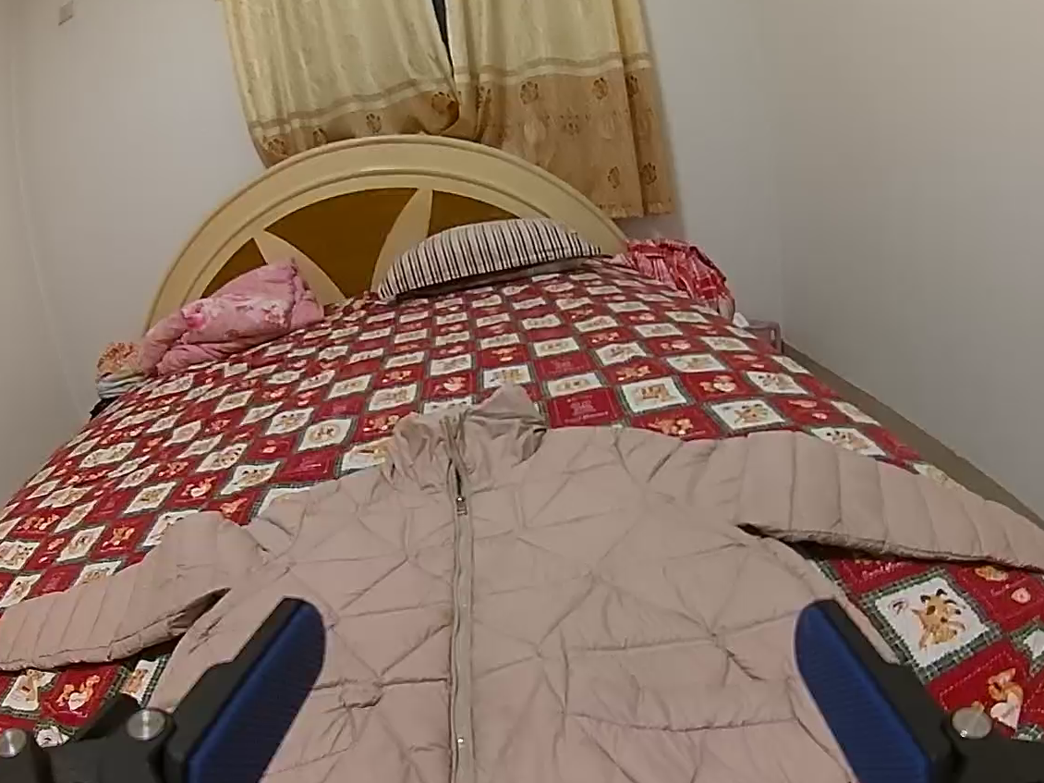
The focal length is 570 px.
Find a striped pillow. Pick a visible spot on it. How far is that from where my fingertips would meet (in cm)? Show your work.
Where the fingertips would meet: pixel (560, 602), depth ≈ 12.9 cm
Striped pillow: pixel (461, 255), depth ≈ 127.9 cm
Forward = object depth - fingertip depth = 127.9 - 12.9 = 115.0 cm
Right of the fingertips ≈ -22.3 cm
Down from the fingertips ≈ -48.6 cm
Total distance = √(forward² + right² + down²) = √(115.0² + (-22.3)² + (-48.6)²) = 126.8 cm
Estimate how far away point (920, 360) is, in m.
1.281
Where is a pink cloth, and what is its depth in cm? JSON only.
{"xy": [210, 339], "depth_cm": 115.1}
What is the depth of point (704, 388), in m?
0.540
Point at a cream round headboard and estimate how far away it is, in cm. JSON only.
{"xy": [343, 210], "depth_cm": 146.9}
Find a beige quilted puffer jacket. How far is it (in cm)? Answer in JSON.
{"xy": [559, 776], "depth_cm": 20.0}
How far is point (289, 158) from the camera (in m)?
1.380
